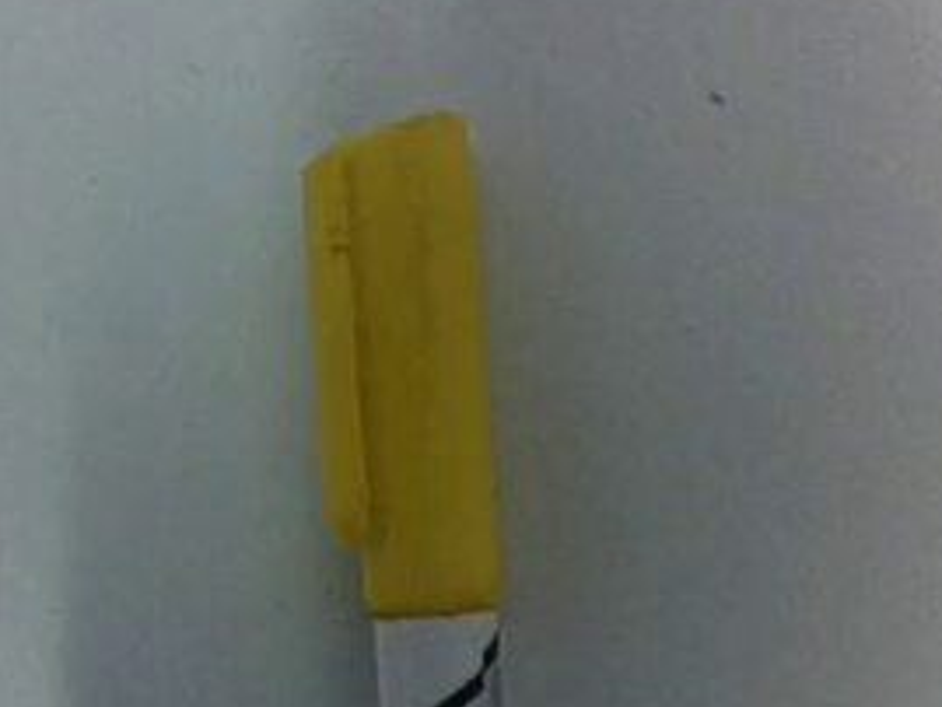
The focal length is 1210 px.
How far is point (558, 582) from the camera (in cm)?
10.1
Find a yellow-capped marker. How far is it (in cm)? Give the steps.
Pixel: (393, 190)
Edge pixels: (383, 132), (419, 614)
Span in the image = √((419 − 383)² + (614 − 132)²) = 483 px
Real span ≈ 3.7 cm
Depth = focal length × real span / span in the image = 1210 × 3.7 / 483 = 9.3 cm
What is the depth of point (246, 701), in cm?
10.3
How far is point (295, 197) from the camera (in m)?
0.11
